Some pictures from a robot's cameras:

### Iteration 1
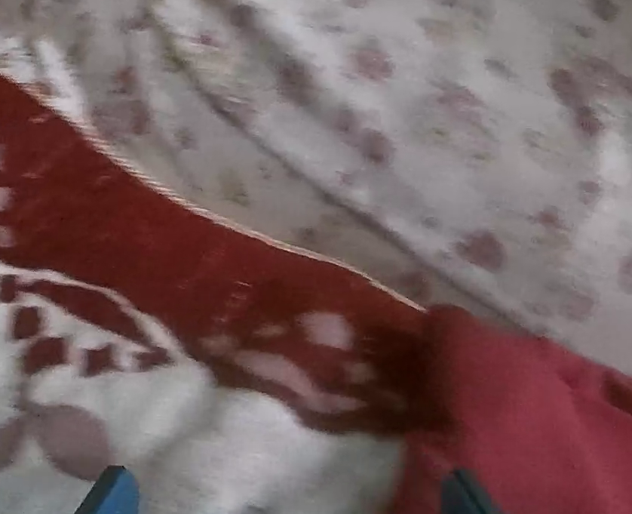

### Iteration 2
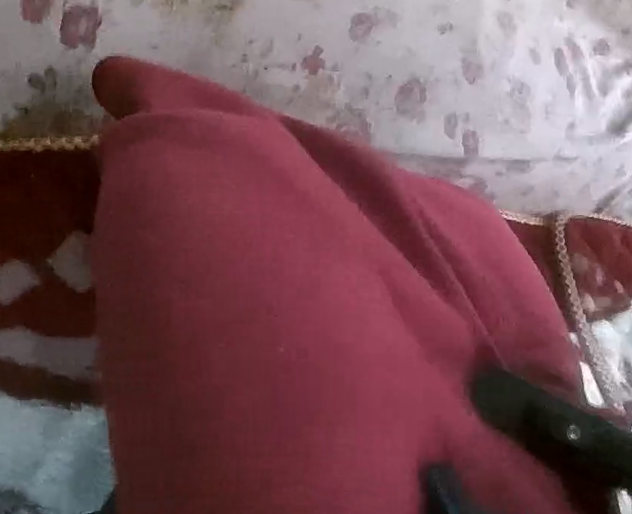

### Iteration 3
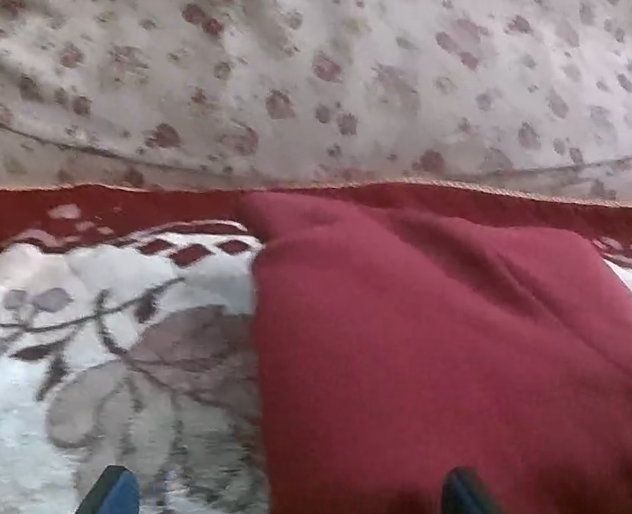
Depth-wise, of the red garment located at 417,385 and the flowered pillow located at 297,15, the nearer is the red garment.
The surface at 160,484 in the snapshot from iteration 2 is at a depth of 8 cm.
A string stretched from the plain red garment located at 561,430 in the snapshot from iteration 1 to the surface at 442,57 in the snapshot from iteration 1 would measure 24 cm.
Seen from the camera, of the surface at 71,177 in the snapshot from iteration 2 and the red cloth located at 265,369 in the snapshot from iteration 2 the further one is the surface at 71,177 in the snapshot from iteration 2.
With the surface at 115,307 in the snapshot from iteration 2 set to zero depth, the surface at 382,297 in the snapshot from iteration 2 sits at 3 cm.
